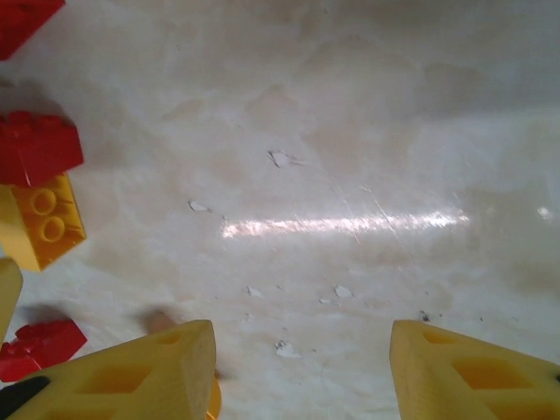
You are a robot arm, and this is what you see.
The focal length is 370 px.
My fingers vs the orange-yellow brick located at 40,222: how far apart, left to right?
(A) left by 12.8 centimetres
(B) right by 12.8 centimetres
A

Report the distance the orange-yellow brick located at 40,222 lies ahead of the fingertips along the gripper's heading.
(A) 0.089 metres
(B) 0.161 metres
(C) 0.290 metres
A

